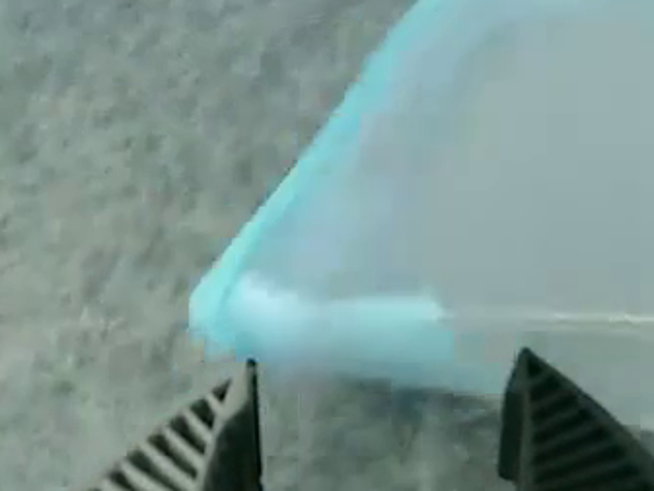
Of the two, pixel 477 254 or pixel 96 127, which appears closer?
pixel 477 254

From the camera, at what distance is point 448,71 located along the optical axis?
0.671 ft

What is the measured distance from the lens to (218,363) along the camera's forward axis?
0.629ft

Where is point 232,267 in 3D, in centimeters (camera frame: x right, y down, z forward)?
(-2.1, 0.5, 19.9)

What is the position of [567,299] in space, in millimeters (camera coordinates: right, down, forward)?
(46, 10, 166)

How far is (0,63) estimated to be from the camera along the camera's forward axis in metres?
0.237

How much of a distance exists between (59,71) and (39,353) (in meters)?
0.077

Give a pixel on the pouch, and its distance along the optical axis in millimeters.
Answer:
(653, 160), 173 millimeters

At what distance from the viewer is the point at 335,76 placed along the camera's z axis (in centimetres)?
21.5

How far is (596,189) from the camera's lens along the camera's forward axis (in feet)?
0.569

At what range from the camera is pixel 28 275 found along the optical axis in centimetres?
20.9

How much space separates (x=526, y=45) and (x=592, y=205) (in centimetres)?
4.7

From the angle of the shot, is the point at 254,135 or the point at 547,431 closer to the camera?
the point at 547,431

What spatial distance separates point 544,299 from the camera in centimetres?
16.7

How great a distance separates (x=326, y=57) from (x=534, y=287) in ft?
0.276

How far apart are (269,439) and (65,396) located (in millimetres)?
48

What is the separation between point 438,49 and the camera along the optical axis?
0.689ft

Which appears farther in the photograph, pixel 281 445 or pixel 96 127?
pixel 96 127
